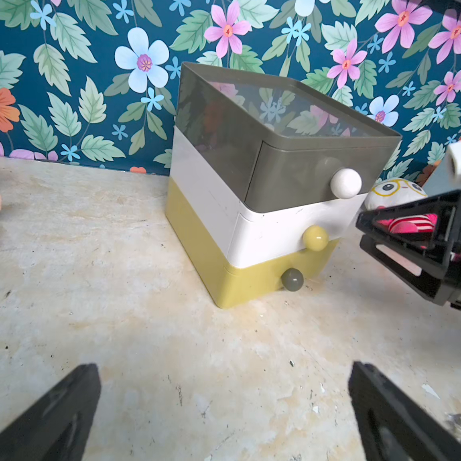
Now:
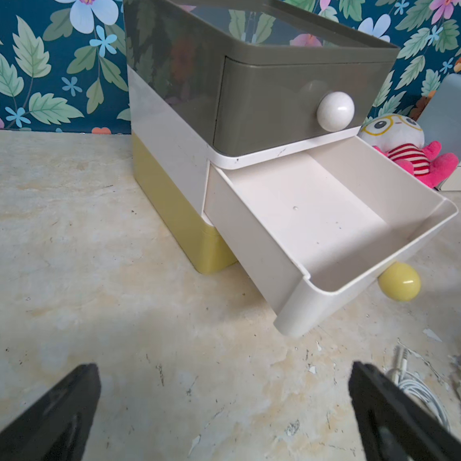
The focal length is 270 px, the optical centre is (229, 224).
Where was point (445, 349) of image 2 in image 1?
[443, 406]
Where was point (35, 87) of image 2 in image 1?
[90, 130]
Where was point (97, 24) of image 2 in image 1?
[149, 86]
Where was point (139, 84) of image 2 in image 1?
[184, 143]
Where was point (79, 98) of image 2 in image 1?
[124, 142]
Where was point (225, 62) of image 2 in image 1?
[262, 144]
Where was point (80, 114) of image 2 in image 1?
[122, 155]
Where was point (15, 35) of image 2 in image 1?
[82, 90]
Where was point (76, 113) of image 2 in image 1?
[119, 154]
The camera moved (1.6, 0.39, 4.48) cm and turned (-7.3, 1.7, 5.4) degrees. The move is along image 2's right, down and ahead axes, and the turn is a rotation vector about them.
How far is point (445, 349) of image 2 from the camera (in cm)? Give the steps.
In image 1: (443, 406)
Lens distortion: small, but non-square pixels can throw off triangulation
Depth ≈ 30.2 cm
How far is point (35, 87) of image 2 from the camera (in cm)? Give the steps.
In image 1: (90, 130)
Lens distortion: small, but non-square pixels can throw off triangulation
Depth ≈ 42.5 cm
